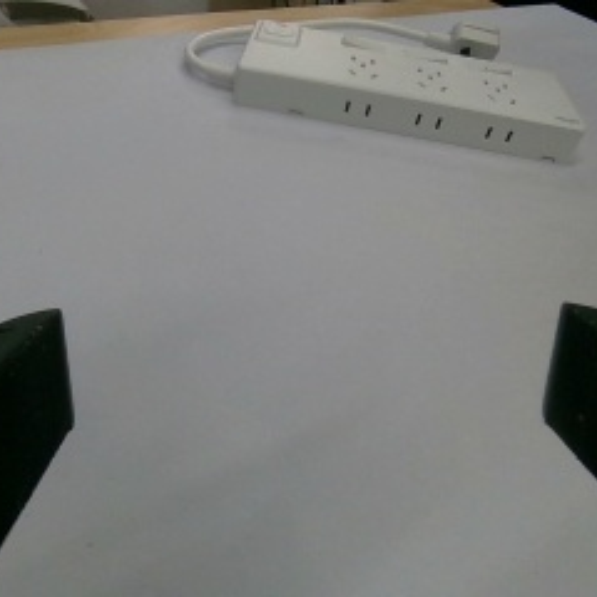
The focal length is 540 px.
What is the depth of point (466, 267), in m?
0.255
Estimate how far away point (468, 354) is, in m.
0.216
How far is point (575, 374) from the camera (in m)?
0.089
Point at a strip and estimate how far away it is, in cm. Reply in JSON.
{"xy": [419, 95], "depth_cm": 32.8}
